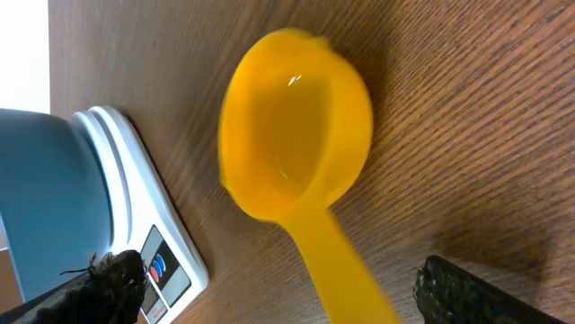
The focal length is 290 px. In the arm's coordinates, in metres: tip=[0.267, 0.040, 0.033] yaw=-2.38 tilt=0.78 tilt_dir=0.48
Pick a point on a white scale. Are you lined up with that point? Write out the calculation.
White scale: at (150, 233)
Where the gripper would land if lowered vertically: (354, 226)
Error right in the image ≈ -0.171 m
Error up in the image ≈ -0.056 m
Image right, in the arm's axes = (cos(yaw), sin(yaw)) = (cos(-2.38), sin(-2.38)) = (-0.724, -0.690)
Image up, in the arm's axes = (-sin(yaw), cos(yaw)) = (0.690, -0.724)
Move = error right * image right + error up * image up = -0.171 * (-0.724, -0.690) + (-0.056) * (0.690, -0.724) = (0.085, 0.159) m
New position = tip + move = (0.267, 0.040) + (0.085, 0.159) = (0.352, 0.199) m
Length of the move = sqrt(0.085^2 + 0.159^2) = 0.180 m
Lined up (within 0.02 m)? 0.180 >= 0.02, so no
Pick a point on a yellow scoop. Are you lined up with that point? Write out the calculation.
Yellow scoop: at (296, 121)
Where the gripper would land if lowered vertically: (354, 226)
Error right in the image ≈ -0.023 m
Error up in the image ≈ 0.044 m
Image right, in the arm's axes = (cos(yaw), sin(yaw)) = (cos(-2.38), sin(-2.38)) = (-0.724, -0.690)
Image up, in the arm's axes = (-sin(yaw), cos(yaw)) = (0.690, -0.724)
Move = error right * image right + error up * image up = -0.023 * (-0.724, -0.690) + 0.044 * (0.690, -0.724) = (0.047, -0.016) m
New position = tip + move = (0.267, 0.040) + (0.047, -0.016) = (0.314, 0.024) m
Length of the move = sqrt(0.047^2 + (-0.016)^2) = 0.050 m
Lined up (within 0.02 m)? 0.050 >= 0.02, so no
